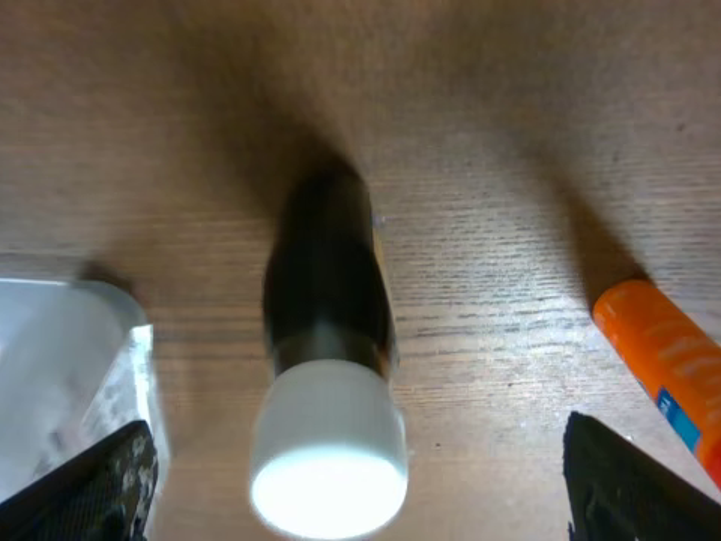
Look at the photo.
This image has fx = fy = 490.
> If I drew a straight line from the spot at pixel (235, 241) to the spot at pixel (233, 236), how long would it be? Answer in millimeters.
Looks like 2 mm.
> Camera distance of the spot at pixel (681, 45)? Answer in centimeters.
I'd say 15.6 cm.
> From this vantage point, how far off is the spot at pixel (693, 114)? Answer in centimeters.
16.8 cm.
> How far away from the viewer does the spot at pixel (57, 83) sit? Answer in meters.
0.153 m from the camera.
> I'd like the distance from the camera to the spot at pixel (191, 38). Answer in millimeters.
Roughly 149 mm from the viewpoint.
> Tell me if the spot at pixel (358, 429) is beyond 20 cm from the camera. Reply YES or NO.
NO.
